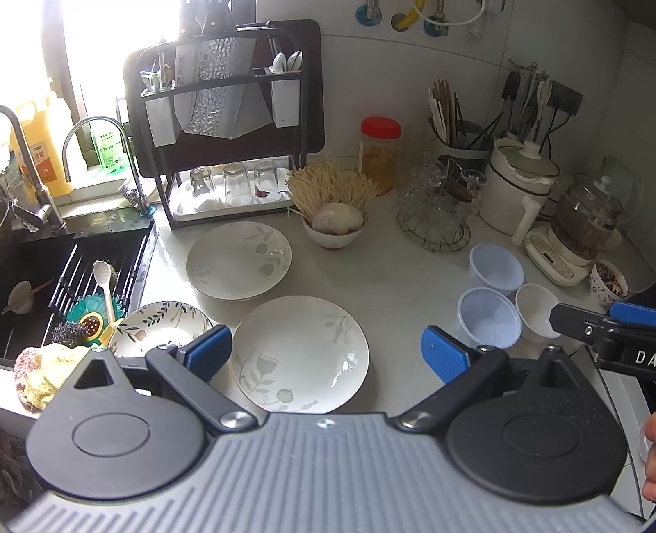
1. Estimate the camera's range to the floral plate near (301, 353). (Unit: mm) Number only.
423
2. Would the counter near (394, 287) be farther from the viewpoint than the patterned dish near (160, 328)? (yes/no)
Yes
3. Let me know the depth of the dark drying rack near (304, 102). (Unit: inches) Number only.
19.4
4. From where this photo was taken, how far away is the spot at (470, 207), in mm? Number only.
573
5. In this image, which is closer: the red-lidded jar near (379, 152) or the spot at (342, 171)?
spot at (342, 171)
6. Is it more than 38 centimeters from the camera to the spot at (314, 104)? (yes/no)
Yes
